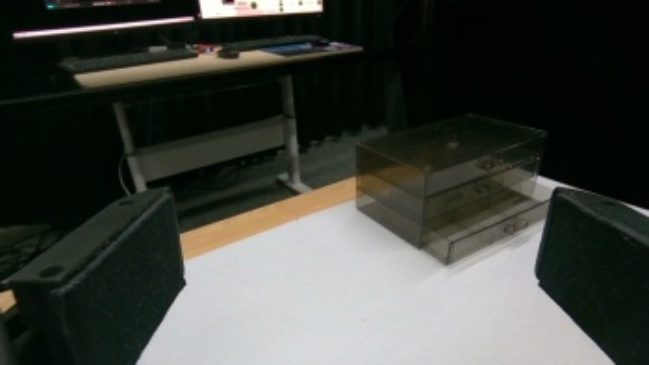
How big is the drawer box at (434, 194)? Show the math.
Real span ≈ 25.0 cm
Edge pixels: (364, 213), (537, 169)
Span in pixels = √((537 − 364)² + (213 − 169)²) = 179 px
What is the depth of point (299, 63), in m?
1.31
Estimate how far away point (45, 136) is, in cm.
170.2
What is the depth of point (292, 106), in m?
1.97
